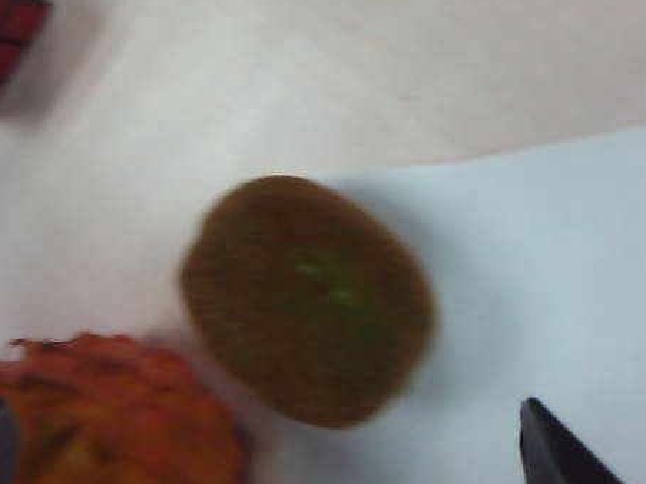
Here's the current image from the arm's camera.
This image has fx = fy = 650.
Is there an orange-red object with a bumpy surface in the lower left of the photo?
Yes, a bumpy orange-red object is in the lower left.
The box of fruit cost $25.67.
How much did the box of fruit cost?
It cost $25.67.
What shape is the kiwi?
The kiwi is a rounded oval.
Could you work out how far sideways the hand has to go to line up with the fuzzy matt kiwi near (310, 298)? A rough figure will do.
Right by 4 millimeters
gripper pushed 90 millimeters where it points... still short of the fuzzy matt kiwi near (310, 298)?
No
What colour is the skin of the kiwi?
The kiwi's skin is brown.
